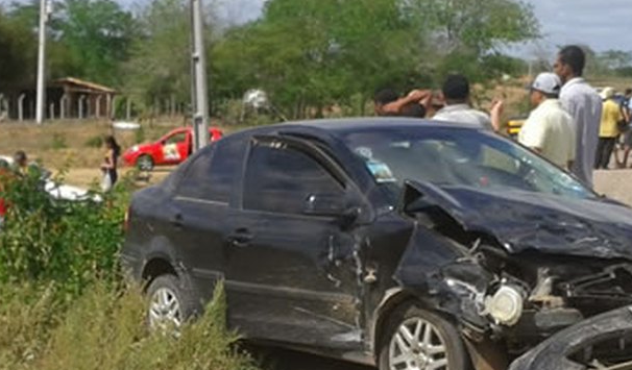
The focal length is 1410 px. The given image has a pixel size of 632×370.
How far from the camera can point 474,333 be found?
6716 millimetres

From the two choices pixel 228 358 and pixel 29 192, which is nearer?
pixel 228 358

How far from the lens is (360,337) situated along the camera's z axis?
24.5 feet

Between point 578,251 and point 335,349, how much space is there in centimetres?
153

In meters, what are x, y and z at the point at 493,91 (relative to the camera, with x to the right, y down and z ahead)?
(8.73, -4.61, 69.64)

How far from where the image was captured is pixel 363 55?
195 ft

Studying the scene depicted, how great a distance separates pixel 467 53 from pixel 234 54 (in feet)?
40.1

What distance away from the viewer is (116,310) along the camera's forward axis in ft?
28.1

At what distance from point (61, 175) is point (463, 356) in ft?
17.3

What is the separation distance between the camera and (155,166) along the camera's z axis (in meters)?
39.7

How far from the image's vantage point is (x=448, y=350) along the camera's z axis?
6.87 metres

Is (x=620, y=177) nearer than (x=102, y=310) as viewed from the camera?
No

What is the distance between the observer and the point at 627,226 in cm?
714

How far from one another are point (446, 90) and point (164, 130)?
5231cm

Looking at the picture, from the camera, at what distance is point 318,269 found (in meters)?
7.69

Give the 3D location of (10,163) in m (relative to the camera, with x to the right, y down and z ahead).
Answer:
(-2.66, -0.19, 12.27)

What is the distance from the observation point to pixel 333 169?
789cm

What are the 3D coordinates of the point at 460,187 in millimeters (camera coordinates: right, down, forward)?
(770, 11, 7566)

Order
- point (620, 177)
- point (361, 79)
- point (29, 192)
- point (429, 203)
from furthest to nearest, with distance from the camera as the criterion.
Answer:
point (361, 79) > point (620, 177) > point (29, 192) > point (429, 203)

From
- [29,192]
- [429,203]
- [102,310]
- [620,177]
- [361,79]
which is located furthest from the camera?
[361,79]

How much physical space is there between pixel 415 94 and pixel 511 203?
5.01m

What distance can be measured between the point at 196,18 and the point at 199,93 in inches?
36.3

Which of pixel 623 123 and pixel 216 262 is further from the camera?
pixel 623 123
